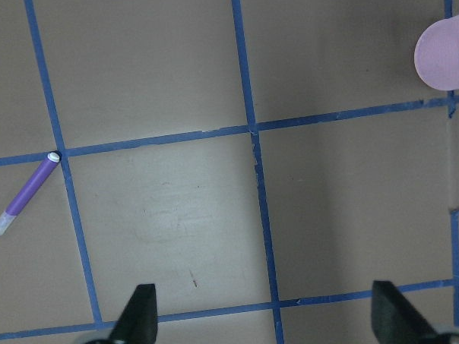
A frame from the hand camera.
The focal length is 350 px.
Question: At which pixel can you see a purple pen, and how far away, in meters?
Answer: <27, 195>, 0.438 m

